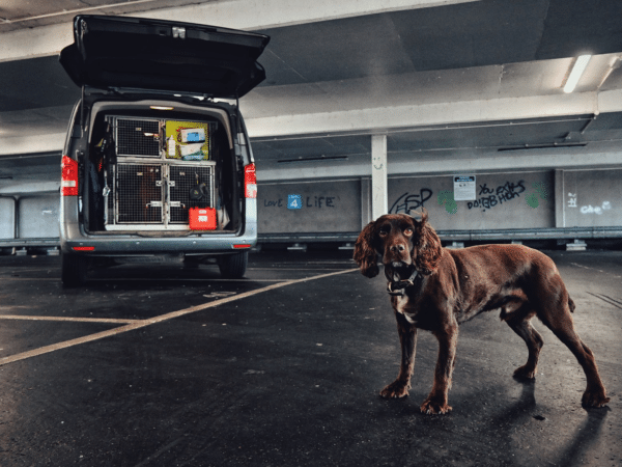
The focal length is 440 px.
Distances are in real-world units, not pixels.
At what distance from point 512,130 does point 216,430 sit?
15.4 metres

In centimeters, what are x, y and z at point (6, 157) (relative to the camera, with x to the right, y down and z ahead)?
(-1175, -294, 1678)

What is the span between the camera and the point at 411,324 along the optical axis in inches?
77.8

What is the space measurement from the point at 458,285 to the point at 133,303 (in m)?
3.74

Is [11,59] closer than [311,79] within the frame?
Yes

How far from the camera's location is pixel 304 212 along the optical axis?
25717mm

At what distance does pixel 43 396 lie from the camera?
6.63ft

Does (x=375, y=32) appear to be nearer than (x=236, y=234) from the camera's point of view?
No

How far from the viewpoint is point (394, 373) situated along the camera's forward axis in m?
2.36

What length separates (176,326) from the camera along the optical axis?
3.49m

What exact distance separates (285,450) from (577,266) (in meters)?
9.98

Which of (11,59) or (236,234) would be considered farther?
(11,59)

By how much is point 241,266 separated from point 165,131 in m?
2.28

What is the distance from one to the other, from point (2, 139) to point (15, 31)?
10.5m

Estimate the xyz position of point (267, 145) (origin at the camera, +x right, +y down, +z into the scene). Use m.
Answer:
(-1.70, -3.46, 17.21)

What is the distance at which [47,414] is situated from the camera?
6.01 feet

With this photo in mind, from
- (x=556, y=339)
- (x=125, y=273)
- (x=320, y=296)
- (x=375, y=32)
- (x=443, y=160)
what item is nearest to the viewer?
(x=556, y=339)

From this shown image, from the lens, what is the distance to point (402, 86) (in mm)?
10981

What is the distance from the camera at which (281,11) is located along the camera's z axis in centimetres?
663

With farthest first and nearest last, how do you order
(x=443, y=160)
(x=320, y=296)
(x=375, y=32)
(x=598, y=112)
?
(x=443, y=160), (x=598, y=112), (x=375, y=32), (x=320, y=296)

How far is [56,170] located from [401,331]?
24.4 metres

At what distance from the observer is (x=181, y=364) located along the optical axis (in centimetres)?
251

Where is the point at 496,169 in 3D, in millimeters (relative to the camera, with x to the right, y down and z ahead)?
(9181, -3165, 21703)
